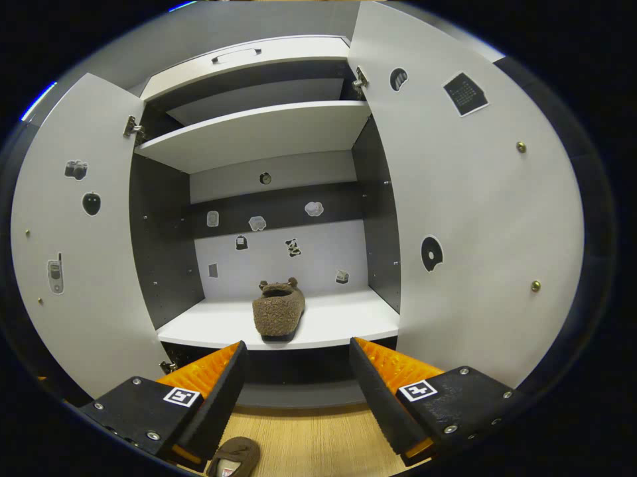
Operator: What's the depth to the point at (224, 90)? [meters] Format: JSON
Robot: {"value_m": 0.394}
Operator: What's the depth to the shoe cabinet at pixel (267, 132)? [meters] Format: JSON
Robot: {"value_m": 0.439}
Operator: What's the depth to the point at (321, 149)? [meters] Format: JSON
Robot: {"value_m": 0.600}
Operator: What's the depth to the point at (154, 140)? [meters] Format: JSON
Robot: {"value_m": 0.315}
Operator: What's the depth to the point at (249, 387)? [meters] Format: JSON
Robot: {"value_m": 0.357}
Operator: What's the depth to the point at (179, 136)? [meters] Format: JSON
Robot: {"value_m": 0.335}
